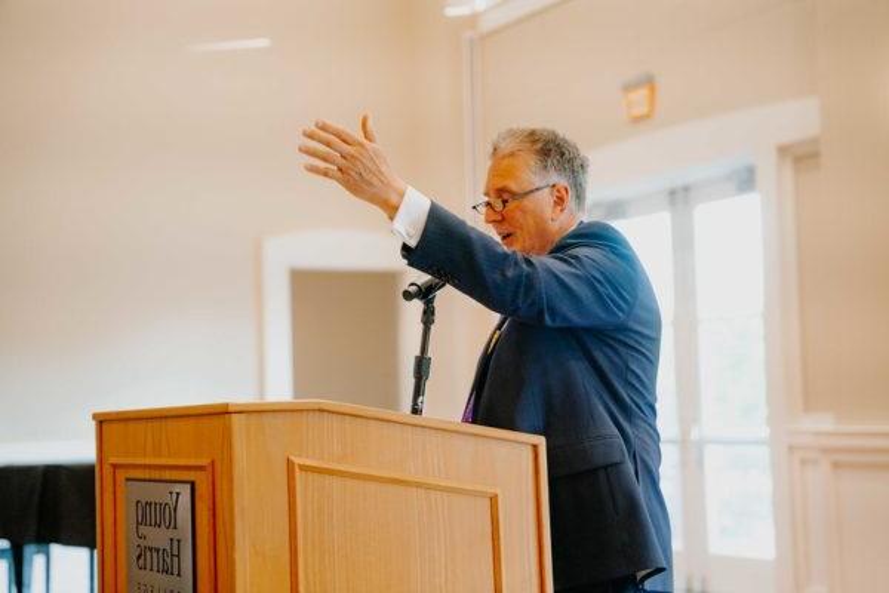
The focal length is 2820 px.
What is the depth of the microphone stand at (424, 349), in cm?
557.5
